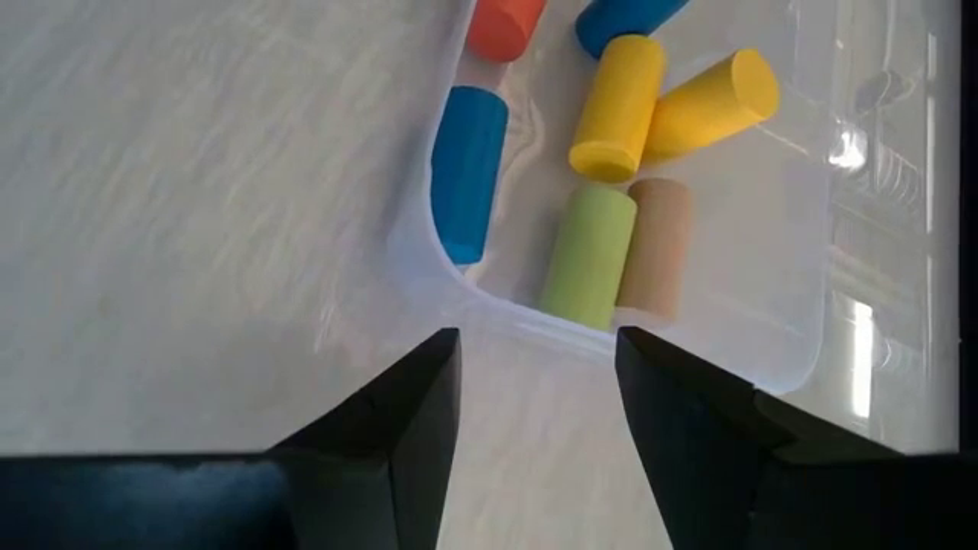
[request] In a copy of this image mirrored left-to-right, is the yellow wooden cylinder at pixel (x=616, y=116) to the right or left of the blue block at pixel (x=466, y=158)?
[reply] left
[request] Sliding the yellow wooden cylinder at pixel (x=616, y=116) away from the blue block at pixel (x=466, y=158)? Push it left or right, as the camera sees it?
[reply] right
